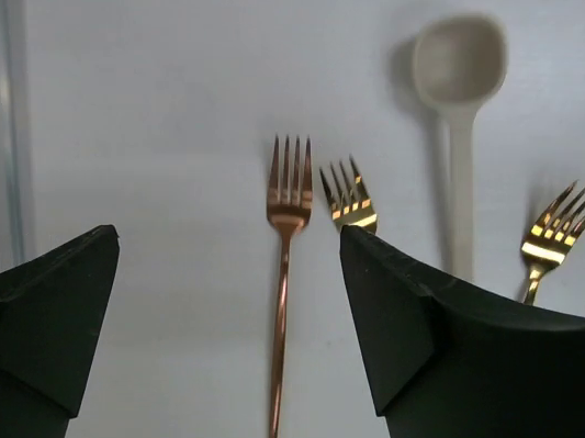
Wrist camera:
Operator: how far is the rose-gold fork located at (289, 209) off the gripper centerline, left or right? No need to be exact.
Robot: Just about 3 cm to the right.
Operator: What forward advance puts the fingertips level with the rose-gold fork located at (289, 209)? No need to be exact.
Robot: Still 7 cm.
